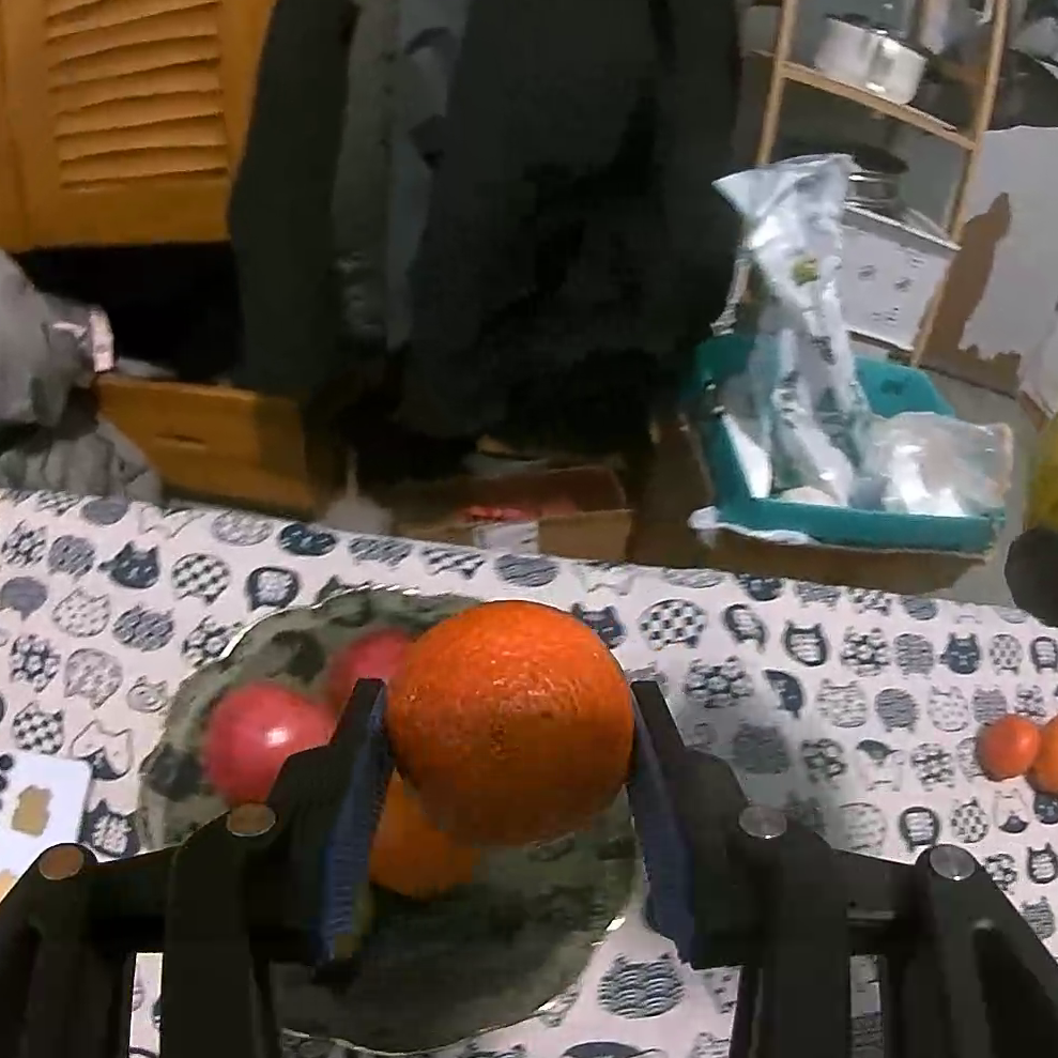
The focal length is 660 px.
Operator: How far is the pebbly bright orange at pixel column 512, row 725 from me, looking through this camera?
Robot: That's 9.6cm.
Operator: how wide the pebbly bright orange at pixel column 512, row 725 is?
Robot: It's about 3.9cm across.
